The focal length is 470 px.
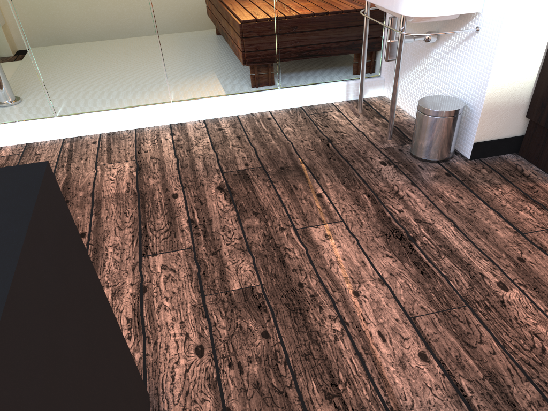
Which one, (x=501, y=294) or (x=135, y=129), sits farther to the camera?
(x=135, y=129)

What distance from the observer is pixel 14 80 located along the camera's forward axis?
104 inches

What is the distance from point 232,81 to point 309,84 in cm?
51

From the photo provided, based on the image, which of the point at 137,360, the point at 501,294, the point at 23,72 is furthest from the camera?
the point at 23,72

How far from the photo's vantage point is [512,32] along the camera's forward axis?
2037 millimetres

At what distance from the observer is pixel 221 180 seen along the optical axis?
2.36m

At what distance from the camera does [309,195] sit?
86.6 inches

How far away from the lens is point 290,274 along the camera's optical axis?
5.77 ft

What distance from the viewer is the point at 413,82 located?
9.26ft

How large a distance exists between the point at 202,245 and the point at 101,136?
1.37 m

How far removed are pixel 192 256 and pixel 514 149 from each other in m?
1.73

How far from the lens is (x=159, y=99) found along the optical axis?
2.89 m

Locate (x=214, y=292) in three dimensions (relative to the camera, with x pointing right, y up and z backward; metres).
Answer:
(-0.21, -0.24, -1.70)

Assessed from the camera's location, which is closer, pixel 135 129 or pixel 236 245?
pixel 236 245

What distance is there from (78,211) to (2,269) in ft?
5.53

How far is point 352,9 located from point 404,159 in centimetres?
106

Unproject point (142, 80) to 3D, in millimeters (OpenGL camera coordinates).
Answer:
(-777, 851, -2804)

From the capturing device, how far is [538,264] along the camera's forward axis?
174 cm

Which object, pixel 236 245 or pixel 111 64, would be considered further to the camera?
pixel 111 64

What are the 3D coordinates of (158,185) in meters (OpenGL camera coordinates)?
(-0.57, 0.19, -2.34)

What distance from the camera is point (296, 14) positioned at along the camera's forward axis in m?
2.80

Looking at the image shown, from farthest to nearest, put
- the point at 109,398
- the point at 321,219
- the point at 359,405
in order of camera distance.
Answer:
the point at 321,219 > the point at 359,405 > the point at 109,398

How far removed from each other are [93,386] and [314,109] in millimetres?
2537
